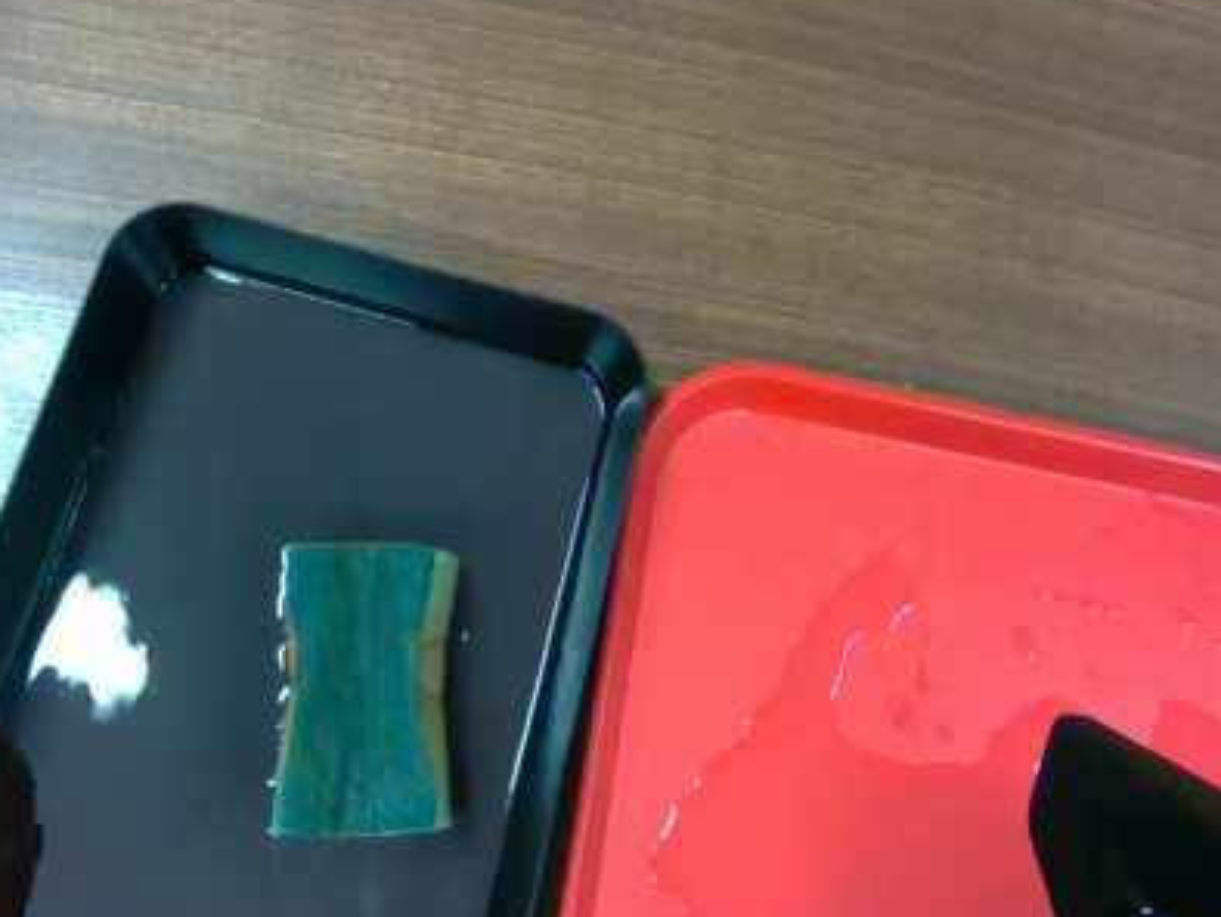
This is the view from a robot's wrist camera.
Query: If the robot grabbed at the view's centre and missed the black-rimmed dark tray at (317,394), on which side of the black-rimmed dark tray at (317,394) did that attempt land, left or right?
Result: right
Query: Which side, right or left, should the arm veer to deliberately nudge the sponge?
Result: left
